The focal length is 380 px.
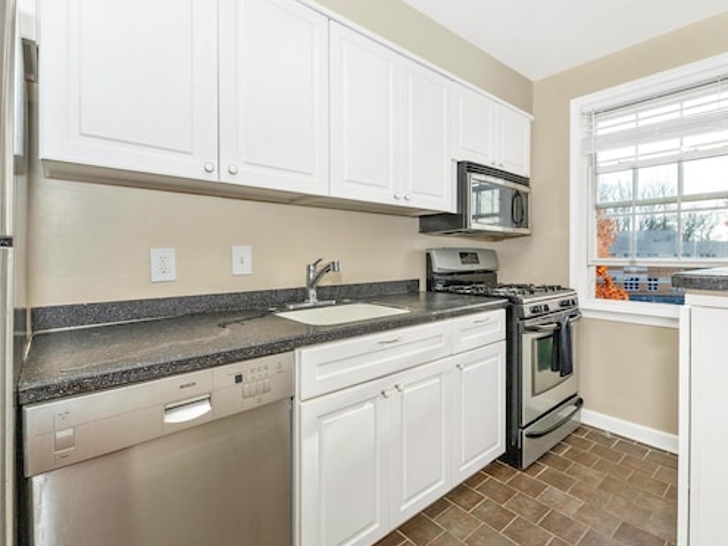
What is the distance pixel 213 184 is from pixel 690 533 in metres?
1.91

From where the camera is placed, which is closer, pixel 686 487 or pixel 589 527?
pixel 686 487

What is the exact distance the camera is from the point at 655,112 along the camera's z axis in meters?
2.40

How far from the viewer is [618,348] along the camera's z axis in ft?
8.46

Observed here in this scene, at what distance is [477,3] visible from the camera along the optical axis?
2.10 m

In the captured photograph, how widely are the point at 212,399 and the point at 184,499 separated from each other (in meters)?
0.26

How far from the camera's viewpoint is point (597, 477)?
6.96 ft

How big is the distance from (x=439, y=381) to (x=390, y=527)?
1.96 feet

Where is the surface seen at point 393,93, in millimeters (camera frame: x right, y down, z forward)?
(155, -942, 1909)

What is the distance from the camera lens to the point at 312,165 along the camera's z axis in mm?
1628

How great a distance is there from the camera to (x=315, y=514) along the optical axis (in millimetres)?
1349

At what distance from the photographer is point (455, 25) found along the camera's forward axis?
234 centimetres

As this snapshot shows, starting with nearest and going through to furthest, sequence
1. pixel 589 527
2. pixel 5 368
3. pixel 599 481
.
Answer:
1. pixel 5 368
2. pixel 589 527
3. pixel 599 481

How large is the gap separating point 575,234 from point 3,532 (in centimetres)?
305

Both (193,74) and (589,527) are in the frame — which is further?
(589,527)

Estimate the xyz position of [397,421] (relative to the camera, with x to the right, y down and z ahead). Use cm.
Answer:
(14, 59, 159)

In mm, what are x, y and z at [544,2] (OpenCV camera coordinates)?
(1042, -1563, 2044)

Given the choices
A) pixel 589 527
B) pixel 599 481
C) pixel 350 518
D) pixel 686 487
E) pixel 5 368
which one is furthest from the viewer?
pixel 599 481

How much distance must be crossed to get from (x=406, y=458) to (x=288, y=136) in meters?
1.43

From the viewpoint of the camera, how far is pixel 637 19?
84.9 inches

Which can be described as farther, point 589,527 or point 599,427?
point 599,427

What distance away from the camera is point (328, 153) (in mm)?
1683

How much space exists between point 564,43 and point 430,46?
3.16 ft
